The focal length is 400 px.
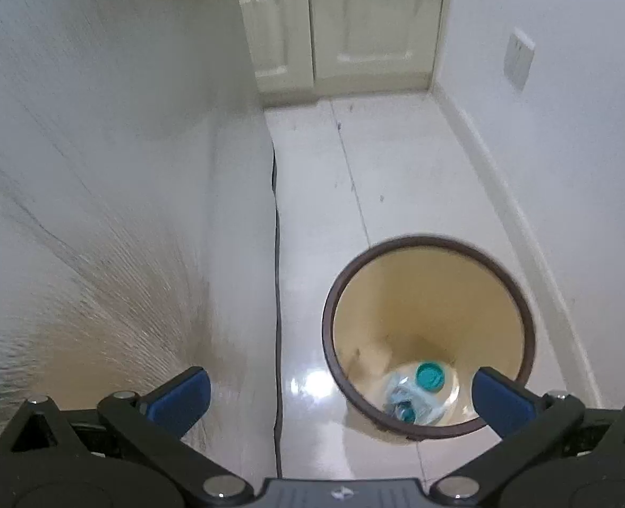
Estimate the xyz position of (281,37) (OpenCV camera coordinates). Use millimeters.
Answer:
(-87, -557, 912)

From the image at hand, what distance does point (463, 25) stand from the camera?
812 millimetres

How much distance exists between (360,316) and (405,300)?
0.08 m

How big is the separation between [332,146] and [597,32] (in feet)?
2.27

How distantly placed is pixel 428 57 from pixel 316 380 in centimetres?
92.0

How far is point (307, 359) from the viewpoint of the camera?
0.68 m

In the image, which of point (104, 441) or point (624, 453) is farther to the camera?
point (104, 441)

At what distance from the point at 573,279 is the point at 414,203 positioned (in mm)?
391

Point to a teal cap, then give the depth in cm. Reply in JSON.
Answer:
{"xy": [429, 376], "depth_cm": 63.0}

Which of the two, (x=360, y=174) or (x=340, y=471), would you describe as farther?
(x=360, y=174)

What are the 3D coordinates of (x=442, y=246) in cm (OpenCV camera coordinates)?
(16.5, -1.1, 48.7)

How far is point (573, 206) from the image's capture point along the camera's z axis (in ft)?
1.87

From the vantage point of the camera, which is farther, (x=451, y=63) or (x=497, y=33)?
(x=451, y=63)

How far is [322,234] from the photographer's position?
0.83 m

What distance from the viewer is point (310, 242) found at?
2.704ft

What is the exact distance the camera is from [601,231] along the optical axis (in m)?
0.50

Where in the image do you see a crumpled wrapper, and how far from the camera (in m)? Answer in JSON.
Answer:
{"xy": [403, 404], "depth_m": 0.572}

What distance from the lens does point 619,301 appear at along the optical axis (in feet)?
1.54

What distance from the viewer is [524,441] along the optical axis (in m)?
0.07

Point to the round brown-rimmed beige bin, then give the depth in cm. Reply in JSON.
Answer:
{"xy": [512, 284], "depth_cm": 44.3}
